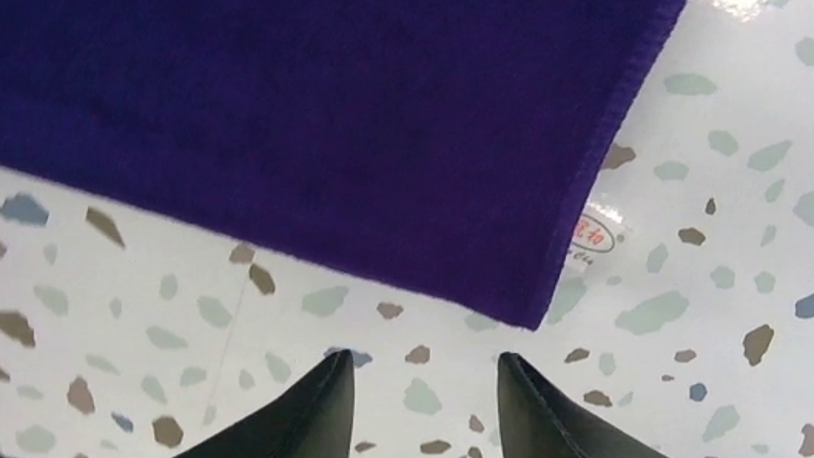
Query: how far to the purple towel @ (384, 99) from the fingertips
Answer in m. Digits only.
Result: 0.089
